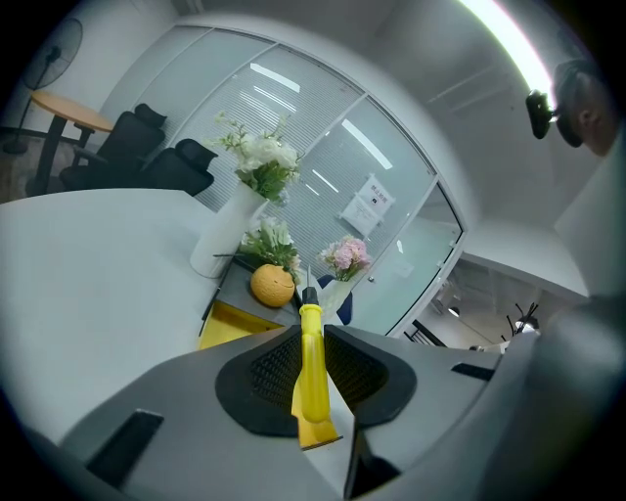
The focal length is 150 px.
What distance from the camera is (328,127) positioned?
1026 millimetres

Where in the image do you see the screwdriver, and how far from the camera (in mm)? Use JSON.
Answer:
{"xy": [309, 368], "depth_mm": 93}

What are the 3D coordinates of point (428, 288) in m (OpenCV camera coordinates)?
(1.490, 0.451, 1.571)

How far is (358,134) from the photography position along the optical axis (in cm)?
106.9

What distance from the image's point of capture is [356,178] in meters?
1.162

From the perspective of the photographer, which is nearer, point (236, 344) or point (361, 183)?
point (236, 344)

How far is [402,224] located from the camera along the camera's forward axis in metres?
1.327

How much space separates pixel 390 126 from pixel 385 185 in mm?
634

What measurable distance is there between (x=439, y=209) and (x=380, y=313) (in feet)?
5.139

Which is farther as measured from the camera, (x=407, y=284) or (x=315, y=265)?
(x=407, y=284)

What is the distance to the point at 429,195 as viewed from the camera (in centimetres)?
138.5

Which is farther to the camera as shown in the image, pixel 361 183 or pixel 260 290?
pixel 361 183

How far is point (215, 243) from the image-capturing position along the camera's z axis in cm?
29.6

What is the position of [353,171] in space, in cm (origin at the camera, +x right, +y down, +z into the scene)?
(35.5, -69.4, 114.5)

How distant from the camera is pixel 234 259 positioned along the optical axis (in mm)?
337

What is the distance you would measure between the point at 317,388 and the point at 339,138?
1.467 metres

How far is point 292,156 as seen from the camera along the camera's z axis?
0.224m

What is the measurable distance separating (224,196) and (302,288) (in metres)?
0.933
